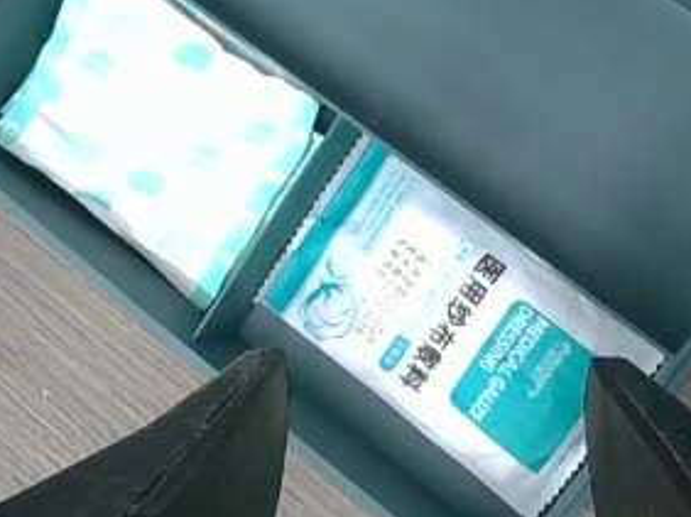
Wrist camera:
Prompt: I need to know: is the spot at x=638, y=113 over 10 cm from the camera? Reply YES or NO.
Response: YES

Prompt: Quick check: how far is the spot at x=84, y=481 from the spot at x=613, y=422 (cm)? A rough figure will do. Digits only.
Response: 6

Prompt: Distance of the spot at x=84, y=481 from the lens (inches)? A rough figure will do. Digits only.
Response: 4

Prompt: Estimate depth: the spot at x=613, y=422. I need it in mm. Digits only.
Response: 122

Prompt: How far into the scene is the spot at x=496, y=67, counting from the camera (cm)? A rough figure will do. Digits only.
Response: 26

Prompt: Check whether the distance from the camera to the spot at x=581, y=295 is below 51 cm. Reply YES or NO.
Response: YES

